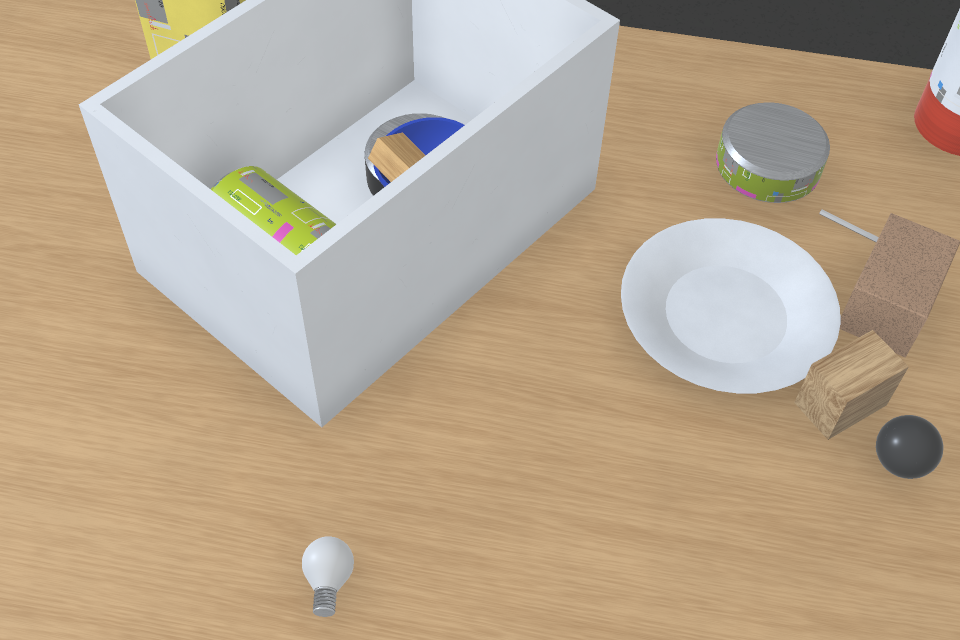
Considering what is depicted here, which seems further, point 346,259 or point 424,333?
point 424,333

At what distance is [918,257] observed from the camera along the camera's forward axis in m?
0.83

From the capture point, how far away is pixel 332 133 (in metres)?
0.95

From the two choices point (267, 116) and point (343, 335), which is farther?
point (267, 116)

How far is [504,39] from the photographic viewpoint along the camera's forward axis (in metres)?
0.88

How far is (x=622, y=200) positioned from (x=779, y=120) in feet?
0.47

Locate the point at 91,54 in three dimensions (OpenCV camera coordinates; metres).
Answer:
(-0.337, -0.231, 1.015)

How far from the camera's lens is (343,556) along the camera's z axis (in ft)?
2.34

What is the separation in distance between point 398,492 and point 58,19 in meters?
0.57

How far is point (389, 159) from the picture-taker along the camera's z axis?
2.778 ft

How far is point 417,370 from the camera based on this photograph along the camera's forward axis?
82.9 cm

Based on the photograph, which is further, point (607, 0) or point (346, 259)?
point (607, 0)

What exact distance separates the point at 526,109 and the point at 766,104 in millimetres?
272

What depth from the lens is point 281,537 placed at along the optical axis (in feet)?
2.46

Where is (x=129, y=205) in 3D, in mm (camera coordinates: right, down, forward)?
(-237, -78, 791)

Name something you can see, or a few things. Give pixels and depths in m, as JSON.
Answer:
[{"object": "block", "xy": [394, 155], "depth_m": 0.842}]

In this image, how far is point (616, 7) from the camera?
7.617 feet

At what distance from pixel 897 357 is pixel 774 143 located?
21.8 cm
